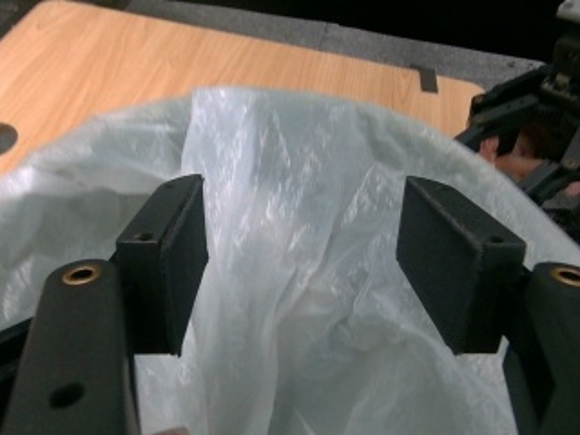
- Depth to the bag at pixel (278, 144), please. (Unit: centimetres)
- 15.2 centimetres.
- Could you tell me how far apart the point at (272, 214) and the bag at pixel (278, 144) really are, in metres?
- approx 0.028 metres
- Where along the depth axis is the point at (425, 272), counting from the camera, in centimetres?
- About 9.6 centimetres.
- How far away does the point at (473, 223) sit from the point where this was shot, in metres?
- It's 0.082 metres away.
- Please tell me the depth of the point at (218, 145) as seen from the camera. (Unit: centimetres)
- Roughly 14.7 centimetres from the viewpoint.
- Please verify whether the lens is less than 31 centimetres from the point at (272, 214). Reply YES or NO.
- YES
